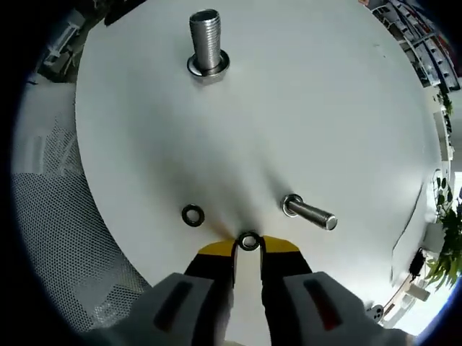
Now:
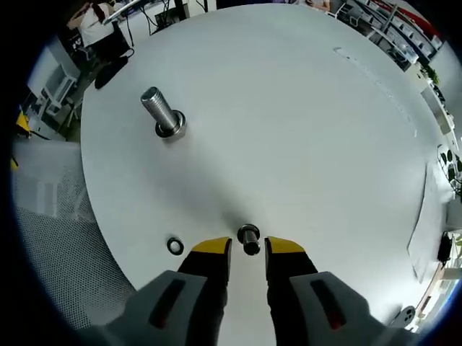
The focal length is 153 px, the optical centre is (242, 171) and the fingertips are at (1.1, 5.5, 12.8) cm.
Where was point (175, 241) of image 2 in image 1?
[194, 210]
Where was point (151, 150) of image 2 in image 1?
[176, 92]
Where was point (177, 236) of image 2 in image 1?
[195, 203]
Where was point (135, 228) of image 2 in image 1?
[138, 190]
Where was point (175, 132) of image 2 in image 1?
[212, 75]
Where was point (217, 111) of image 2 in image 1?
[261, 65]
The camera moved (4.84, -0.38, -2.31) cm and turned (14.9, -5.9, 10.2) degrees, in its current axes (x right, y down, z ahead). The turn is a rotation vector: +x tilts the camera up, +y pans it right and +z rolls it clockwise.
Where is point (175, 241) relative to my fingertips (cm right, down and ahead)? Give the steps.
In image 1: (194, 210)
Lens distortion: too large to triangulate
Depth by eye ~ 13.2 cm
Right of the camera ~ -6.7 cm
Down from the camera ~ 7.1 cm
From the fingertips = (right, down, depth) - fingertips = (-6.7, 7.1, 13.2) - (1.1, 5.5, 12.8) = (-7.8, 1.6, 0.4) cm
Between the fingers? no
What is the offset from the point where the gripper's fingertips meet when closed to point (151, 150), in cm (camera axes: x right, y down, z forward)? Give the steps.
In image 1: (176, 92)
Lens distortion: significant, but it mostly cancels in the depth
Corrected for the turn = (176, 92) rotated by (-14.9, 5.9, -10.2) degrees = (190, 149)
Shift in x = 190 - 151 = 39 px
Pixels from centre = 190 - 242 = -52 px
Depth = (focal length * move right - pixels from centre * move ahead) / shift = (153 * 4.84 - (-52) * (-2.31)) / 39 = (740.52 - 120.12) / 39 = 620.4 / 39 = 15.9 cm
Right of the camera ~ -10.9 cm
Down from the camera ~ -2.6 cm
From the fingertips = (right, down, depth) - fingertips = (-10.9, -2.6, 15.9) - (1.1, 5.5, 12.8) = (-12.0, -8.1, 3.1) cm
Between the fingers? no
